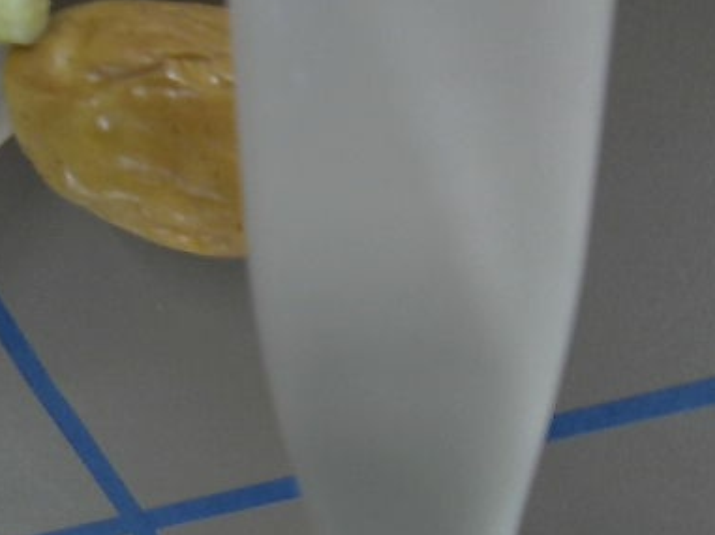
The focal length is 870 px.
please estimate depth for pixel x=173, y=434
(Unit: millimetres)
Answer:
304
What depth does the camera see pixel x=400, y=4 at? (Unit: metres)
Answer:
0.144
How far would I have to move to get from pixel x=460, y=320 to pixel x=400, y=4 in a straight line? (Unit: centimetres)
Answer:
5.5
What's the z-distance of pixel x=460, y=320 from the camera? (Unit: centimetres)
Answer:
15.7
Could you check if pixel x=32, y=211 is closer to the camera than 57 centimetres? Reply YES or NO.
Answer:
YES
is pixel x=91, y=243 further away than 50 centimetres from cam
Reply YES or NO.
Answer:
NO
